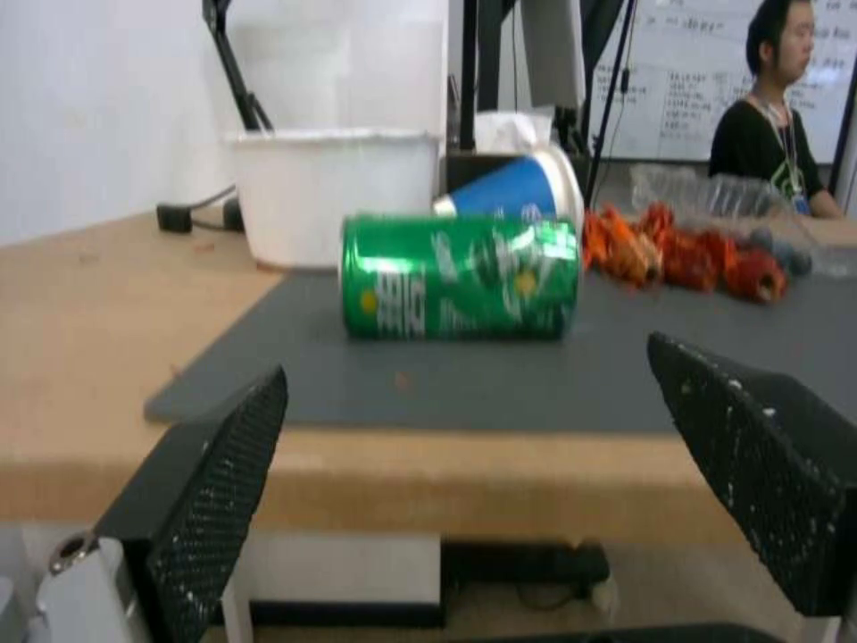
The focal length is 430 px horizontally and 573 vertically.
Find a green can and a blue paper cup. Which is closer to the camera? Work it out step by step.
Green can: pixel (433, 278), depth ≈ 25.8 cm
Blue paper cup: pixel (536, 188), depth ≈ 36.8 cm
Comparison: 25.8 < 36.8
Answer: green can
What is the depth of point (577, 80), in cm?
121.7
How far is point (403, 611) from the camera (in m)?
1.092
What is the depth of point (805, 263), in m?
0.397
